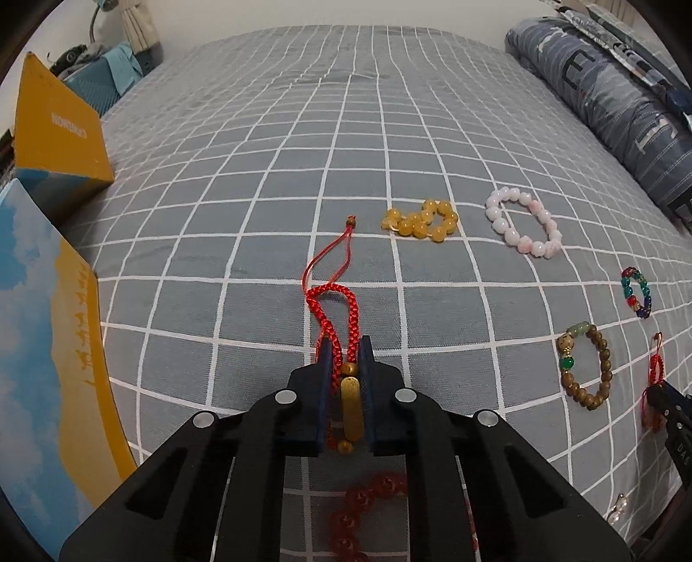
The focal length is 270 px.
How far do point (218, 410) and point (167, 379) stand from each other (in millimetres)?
36

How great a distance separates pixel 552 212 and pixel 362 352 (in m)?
0.22

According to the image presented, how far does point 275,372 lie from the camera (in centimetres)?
12.0

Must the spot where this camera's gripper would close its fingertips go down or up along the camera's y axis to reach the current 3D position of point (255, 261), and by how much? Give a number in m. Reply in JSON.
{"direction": "up", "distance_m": 0.048}

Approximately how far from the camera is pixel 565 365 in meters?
0.11

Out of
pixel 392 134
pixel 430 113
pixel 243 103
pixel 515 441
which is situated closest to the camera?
pixel 515 441

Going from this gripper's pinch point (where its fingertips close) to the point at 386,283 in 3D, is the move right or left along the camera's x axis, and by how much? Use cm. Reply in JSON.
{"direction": "right", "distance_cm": 2.3}

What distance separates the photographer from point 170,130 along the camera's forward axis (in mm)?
291

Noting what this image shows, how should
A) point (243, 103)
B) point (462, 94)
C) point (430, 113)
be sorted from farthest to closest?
point (462, 94) → point (243, 103) → point (430, 113)

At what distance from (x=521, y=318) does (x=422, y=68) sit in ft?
2.01

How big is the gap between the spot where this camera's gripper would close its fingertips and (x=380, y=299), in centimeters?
3.4

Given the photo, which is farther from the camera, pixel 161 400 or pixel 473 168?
pixel 473 168

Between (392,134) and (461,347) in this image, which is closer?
(461,347)

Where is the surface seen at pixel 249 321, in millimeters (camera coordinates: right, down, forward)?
(-50, 20, 132)

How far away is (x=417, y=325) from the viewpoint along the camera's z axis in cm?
13.2

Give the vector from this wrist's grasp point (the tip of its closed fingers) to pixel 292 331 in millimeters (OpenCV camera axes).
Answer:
(-26, -11, 0)

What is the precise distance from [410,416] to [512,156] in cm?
30.2

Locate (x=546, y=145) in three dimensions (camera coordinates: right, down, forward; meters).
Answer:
(0.311, -0.213, 0.276)

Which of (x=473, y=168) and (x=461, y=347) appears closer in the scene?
(x=461, y=347)

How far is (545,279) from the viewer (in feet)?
0.47

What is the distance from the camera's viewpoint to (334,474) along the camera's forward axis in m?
0.10

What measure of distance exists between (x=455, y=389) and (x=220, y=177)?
0.767 feet

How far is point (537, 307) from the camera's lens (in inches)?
5.28

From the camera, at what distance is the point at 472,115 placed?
30.1 cm

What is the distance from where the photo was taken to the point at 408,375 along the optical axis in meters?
0.12

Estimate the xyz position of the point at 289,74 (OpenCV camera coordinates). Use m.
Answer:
(-0.111, -0.420, 0.403)

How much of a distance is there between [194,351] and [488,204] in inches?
8.69
